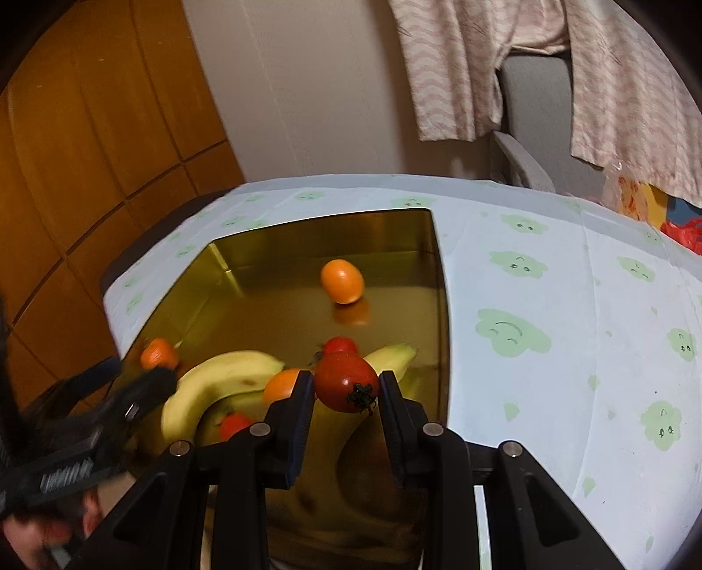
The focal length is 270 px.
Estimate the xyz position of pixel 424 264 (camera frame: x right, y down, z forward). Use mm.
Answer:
(81, -42, 264)

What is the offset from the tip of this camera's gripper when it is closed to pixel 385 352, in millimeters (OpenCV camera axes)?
(25, -7, 38)

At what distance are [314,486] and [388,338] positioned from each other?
124 millimetres

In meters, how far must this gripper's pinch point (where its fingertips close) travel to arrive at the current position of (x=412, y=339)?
0.092

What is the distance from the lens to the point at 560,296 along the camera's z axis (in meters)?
0.198

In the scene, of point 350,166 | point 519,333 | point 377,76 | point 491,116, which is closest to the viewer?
point 519,333

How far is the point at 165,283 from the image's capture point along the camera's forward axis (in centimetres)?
39.9

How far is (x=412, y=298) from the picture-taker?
235 mm

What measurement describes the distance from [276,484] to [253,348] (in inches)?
7.22

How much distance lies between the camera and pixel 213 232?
50.3 centimetres

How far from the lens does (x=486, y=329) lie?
0.198 meters

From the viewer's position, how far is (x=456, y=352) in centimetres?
19.1

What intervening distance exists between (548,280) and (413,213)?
0.157 m

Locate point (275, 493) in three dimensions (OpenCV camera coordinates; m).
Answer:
(-0.045, 0.122, 0.140)

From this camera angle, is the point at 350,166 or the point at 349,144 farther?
the point at 350,166

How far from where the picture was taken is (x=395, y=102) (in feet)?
3.056

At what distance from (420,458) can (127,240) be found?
4.380 ft

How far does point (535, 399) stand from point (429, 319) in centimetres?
10.8

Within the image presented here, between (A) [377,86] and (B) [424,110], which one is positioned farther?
(A) [377,86]

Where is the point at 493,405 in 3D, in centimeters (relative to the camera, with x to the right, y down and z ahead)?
(10.0, 6.7, 15.3)

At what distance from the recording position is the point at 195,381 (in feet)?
0.608

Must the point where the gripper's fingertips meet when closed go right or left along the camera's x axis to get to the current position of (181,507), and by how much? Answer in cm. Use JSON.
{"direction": "left", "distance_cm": 4.2}

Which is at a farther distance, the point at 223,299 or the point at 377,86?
the point at 377,86

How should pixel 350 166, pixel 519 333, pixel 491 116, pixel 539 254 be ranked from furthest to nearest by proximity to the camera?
pixel 350 166
pixel 491 116
pixel 539 254
pixel 519 333

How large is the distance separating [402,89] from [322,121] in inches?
17.16

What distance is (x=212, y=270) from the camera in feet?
1.060

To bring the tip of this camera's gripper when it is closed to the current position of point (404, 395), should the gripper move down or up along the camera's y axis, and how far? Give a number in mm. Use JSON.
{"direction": "down", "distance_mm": 24}
